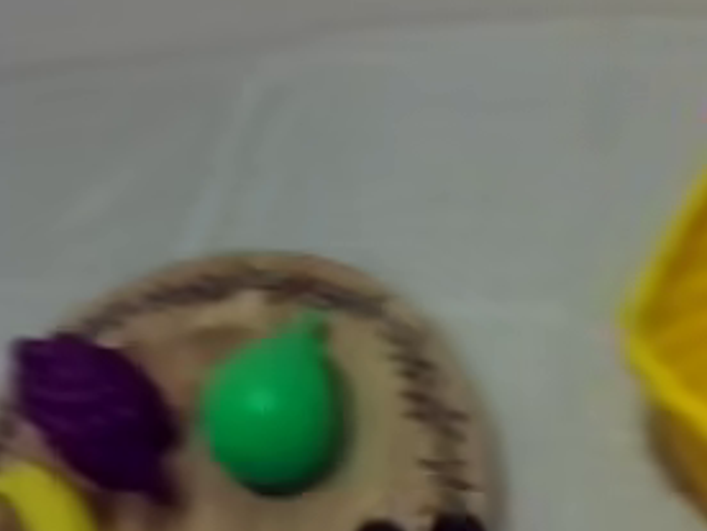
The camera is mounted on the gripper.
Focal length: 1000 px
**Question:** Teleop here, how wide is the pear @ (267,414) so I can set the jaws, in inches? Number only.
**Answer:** 2.7

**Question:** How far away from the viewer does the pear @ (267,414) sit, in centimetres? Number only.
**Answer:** 42.6

